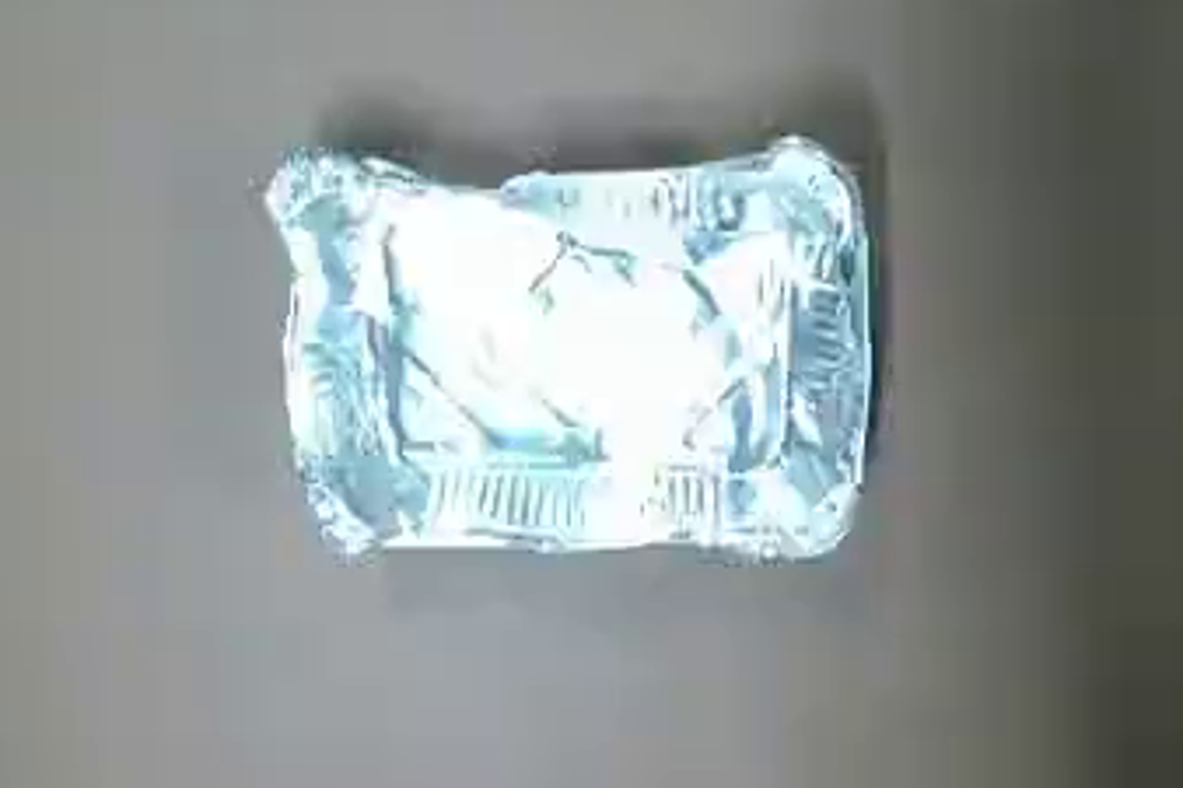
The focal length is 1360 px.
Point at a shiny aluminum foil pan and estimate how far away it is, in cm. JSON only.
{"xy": [607, 358], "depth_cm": 55.0}
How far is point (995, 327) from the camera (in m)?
0.549
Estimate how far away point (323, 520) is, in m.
0.547
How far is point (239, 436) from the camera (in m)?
0.583
